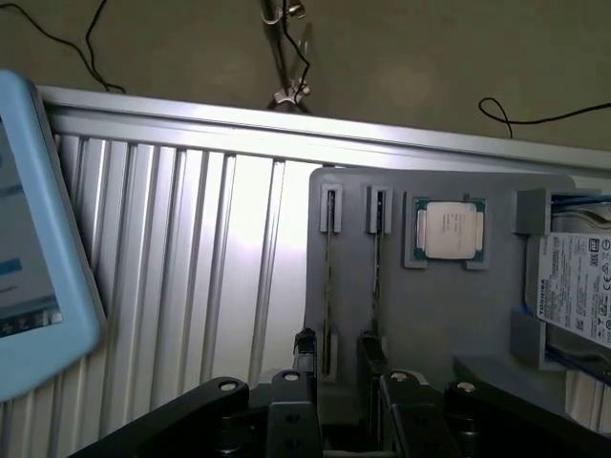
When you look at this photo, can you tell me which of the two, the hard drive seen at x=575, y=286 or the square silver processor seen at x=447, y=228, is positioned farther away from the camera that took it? the square silver processor
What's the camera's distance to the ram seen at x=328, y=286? 29.0 centimetres
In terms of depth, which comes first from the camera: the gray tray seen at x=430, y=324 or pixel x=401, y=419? pixel x=401, y=419
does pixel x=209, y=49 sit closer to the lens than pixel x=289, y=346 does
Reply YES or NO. NO
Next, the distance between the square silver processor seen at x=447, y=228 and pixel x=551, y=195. 7.1 centimetres
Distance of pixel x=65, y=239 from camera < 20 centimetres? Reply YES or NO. NO
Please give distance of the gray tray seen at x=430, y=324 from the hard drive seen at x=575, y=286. 10.1 centimetres
